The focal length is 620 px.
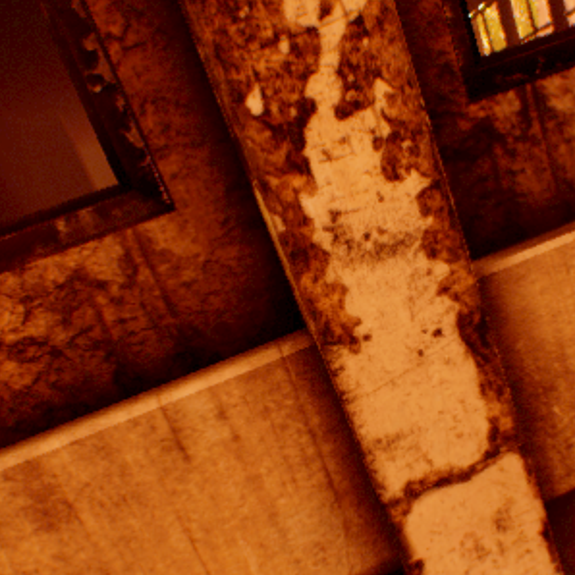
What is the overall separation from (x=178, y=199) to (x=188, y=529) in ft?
2.57

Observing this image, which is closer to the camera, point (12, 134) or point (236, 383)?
point (236, 383)

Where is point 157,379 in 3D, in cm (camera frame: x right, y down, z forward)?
(-31, 23, 156)

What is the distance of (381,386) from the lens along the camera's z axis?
1411mm

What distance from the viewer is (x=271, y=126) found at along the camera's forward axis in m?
1.32

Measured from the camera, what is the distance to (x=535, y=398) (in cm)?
153

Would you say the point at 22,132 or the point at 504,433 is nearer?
the point at 504,433

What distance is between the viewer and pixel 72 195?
10982mm

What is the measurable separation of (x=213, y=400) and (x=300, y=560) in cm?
48

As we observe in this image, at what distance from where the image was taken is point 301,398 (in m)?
1.47

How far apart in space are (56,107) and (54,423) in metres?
9.87

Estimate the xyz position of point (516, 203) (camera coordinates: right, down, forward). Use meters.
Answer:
(0.61, -0.22, 1.60)

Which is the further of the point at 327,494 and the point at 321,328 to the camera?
the point at 327,494

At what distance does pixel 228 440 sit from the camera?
147 cm

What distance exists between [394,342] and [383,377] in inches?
3.4

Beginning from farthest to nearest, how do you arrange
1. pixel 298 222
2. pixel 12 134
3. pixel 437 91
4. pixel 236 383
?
pixel 12 134 > pixel 437 91 > pixel 236 383 > pixel 298 222

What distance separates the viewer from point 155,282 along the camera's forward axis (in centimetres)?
154

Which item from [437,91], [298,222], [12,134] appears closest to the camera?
[298,222]

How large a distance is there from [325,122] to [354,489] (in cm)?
87

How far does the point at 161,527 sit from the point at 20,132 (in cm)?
975

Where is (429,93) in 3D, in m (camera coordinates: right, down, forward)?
(0.36, -0.47, 1.55)

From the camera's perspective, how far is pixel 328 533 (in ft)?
4.98

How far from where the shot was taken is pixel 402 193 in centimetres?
136
